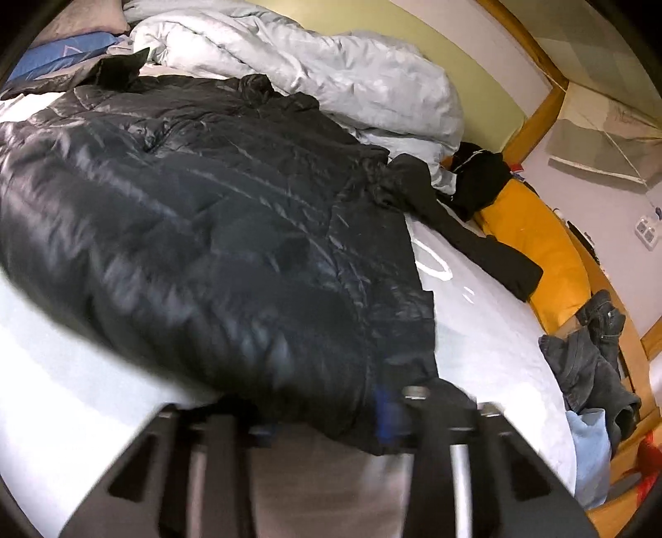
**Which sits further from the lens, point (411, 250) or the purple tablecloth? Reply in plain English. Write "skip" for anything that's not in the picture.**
skip

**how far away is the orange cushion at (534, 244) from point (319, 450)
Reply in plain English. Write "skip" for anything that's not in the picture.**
~733 millimeters

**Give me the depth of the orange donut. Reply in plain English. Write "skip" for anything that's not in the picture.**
skip

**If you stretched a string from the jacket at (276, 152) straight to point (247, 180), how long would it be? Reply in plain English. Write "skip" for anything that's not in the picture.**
That's roughly 87 millimeters.

